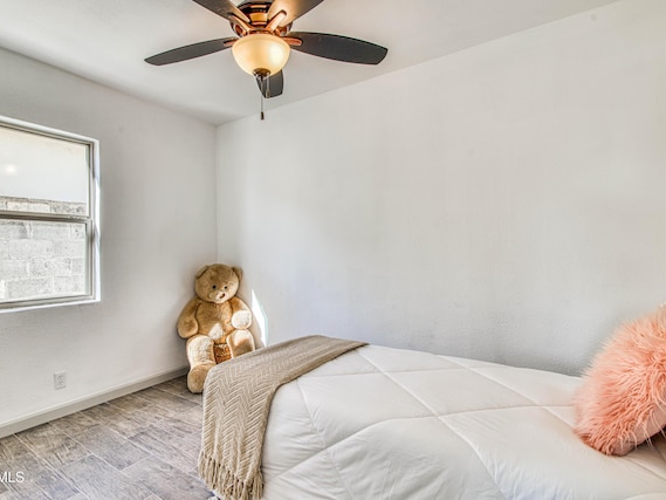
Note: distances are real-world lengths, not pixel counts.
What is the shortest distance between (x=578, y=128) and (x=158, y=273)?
3.23m

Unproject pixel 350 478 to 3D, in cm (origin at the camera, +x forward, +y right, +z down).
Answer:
(130, 6, 86)

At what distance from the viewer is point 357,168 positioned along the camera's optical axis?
268 centimetres

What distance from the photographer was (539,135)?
2056 mm

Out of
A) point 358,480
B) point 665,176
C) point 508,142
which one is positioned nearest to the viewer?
point 358,480

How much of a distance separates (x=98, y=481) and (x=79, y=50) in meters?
2.55

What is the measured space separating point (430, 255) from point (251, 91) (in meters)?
1.92

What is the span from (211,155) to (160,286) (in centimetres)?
143

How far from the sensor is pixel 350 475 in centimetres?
130

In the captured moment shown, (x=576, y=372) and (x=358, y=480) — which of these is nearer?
(x=358, y=480)

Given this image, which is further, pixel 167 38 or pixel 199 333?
pixel 199 333

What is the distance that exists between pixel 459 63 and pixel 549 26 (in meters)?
0.49

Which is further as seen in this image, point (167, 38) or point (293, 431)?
point (167, 38)

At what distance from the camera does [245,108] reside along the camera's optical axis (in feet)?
10.2

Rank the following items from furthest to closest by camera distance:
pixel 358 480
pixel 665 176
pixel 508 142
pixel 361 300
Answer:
pixel 361 300 > pixel 508 142 > pixel 665 176 > pixel 358 480

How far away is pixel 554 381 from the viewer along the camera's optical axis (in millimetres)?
1625

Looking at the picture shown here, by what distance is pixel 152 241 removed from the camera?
2.98 m

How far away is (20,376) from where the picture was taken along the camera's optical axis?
7.17 ft

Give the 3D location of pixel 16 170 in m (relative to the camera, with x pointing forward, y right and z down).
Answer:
(2.25, -2.16, -0.54)

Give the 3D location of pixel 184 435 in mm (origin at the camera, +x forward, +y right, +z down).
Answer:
(2211, -980, 1214)

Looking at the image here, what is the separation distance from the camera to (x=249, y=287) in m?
3.31

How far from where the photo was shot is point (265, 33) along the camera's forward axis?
1.48m

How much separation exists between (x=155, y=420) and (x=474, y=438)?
220cm
